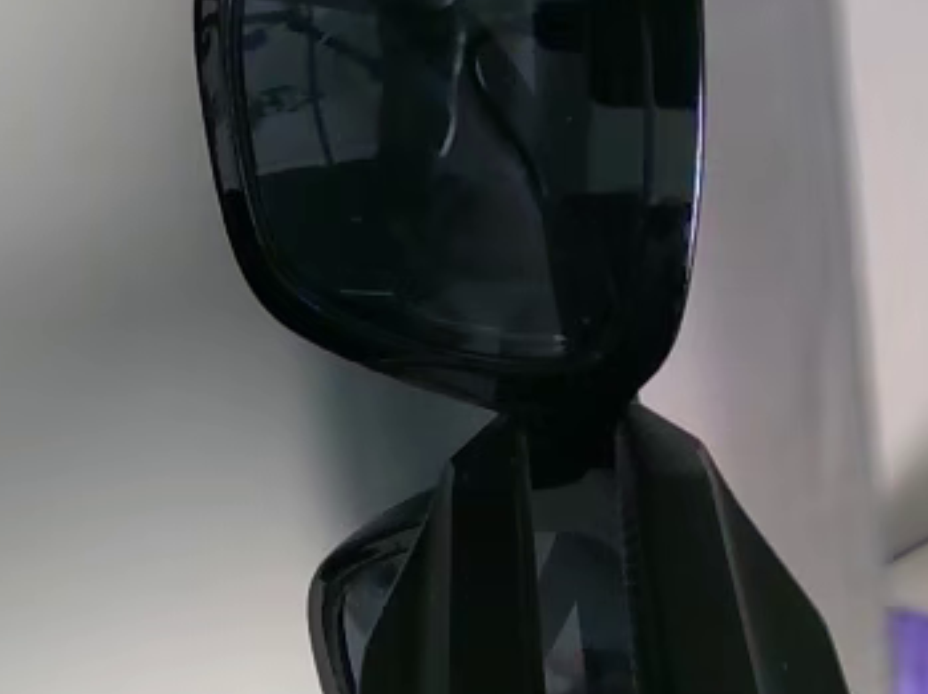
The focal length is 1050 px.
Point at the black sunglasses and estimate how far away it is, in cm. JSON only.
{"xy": [456, 99], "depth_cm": 12.0}
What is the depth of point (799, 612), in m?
0.094
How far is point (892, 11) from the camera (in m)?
0.268
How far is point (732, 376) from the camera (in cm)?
24.2
